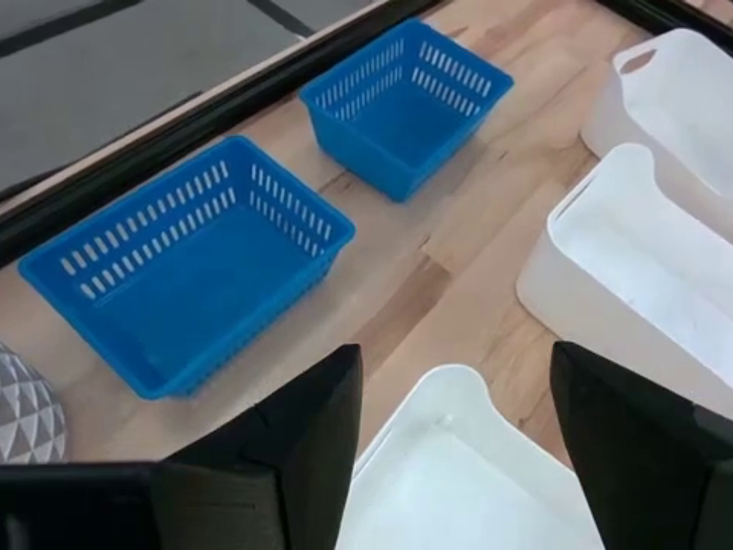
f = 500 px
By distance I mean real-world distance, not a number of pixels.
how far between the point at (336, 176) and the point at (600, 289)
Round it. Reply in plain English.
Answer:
They're about 9 in apart.
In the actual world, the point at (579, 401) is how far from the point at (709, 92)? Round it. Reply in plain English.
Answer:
I'd say 20 in.
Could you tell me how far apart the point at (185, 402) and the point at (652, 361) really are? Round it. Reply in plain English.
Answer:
Just about 11 in.
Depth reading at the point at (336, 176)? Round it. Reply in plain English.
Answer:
Close to 16 in.
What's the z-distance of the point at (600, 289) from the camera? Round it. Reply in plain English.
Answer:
Approximately 11 in.
